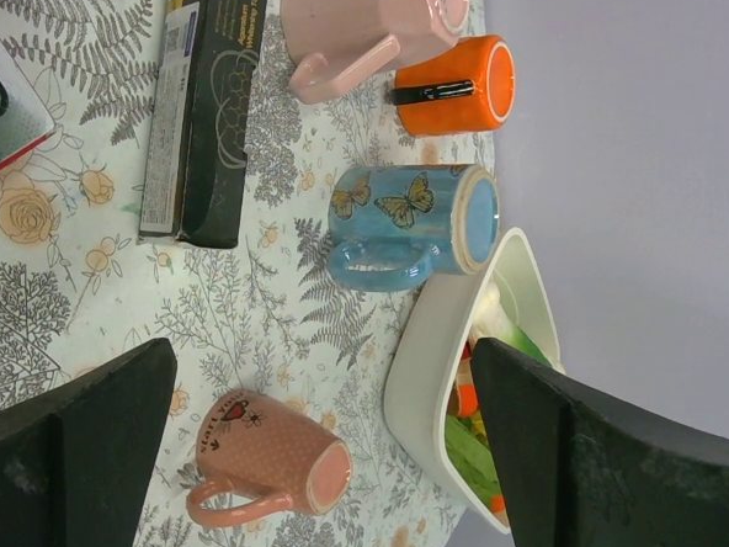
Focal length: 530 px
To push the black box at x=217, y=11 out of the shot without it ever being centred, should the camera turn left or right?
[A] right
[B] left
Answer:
[A]
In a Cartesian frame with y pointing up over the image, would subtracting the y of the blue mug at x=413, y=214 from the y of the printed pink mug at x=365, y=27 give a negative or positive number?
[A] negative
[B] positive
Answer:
[B]
